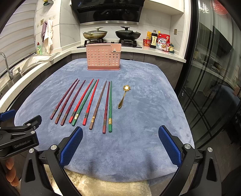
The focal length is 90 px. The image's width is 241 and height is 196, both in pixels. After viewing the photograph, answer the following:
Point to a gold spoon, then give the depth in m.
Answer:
[124, 96], 0.327 m

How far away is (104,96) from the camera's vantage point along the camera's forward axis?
32.0cm

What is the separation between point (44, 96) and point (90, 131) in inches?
10.96

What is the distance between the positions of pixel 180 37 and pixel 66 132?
1447 mm

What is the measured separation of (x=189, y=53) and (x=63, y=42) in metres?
1.51

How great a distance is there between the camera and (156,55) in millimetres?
846

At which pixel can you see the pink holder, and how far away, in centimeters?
(104, 57), 44.5 centimeters

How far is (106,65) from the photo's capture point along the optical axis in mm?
476

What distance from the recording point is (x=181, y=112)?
0.29m

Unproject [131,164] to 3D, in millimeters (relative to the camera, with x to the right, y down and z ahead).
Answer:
(22, 132, 164)

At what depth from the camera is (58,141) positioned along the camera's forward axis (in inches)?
7.04

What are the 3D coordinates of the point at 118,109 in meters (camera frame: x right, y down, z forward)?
(-0.008, 0.026, 0.279)

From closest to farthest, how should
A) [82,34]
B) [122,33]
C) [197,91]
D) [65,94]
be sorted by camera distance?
[65,94] < [197,91] < [122,33] < [82,34]

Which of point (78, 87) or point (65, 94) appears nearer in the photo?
point (65, 94)

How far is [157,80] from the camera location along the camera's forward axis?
438 mm

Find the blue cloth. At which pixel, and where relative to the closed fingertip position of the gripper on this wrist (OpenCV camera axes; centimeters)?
(150,120), offset (8.4, 1.9, 12.6)

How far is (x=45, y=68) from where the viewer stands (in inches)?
19.24

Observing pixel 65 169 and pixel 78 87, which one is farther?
pixel 78 87

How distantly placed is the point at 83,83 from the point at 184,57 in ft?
3.85

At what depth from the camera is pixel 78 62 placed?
59.3cm
